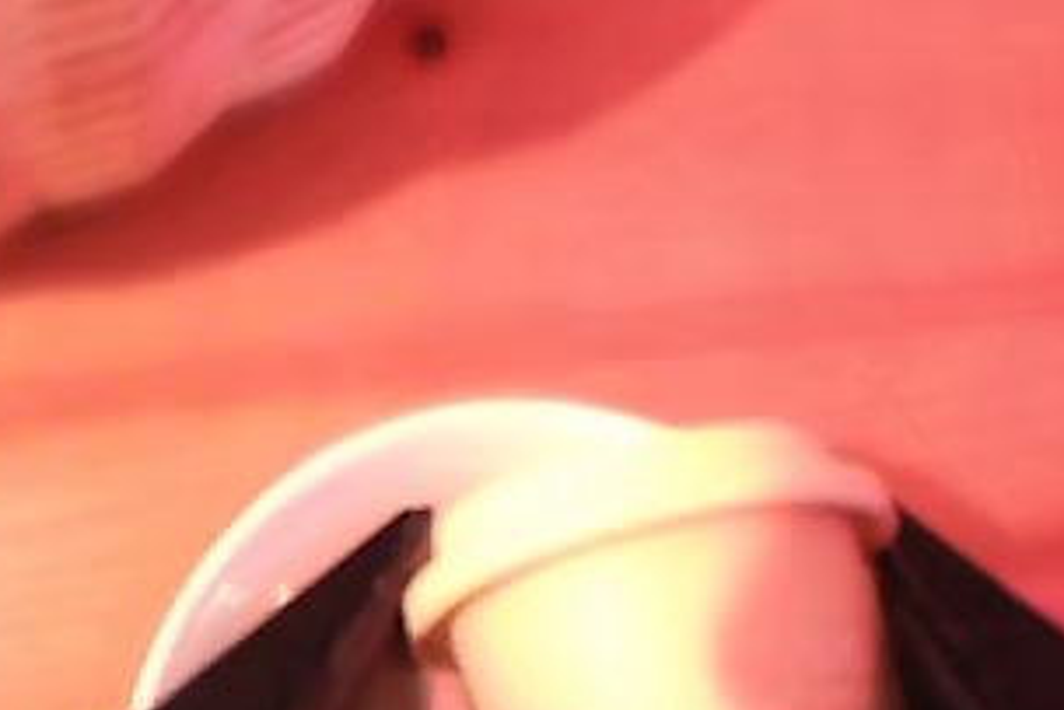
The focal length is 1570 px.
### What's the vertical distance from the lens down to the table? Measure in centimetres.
25.0

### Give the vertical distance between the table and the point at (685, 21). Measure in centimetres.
0.0

